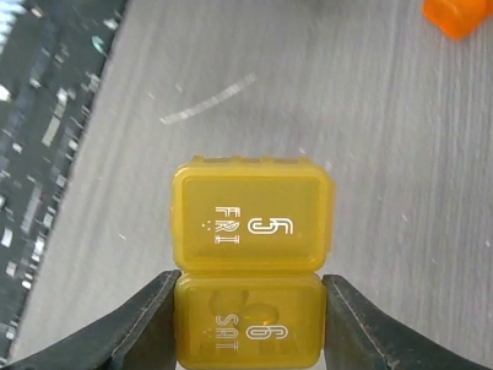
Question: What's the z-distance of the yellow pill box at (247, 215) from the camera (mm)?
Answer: The yellow pill box at (247, 215) lies at roughly 120 millimeters from the camera.

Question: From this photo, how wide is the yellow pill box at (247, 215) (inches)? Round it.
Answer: Side to side, the width of the yellow pill box at (247, 215) is about 1 inch.

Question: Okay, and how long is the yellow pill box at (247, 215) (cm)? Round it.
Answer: The span of the yellow pill box at (247, 215) along its longest direction is 4 centimeters.

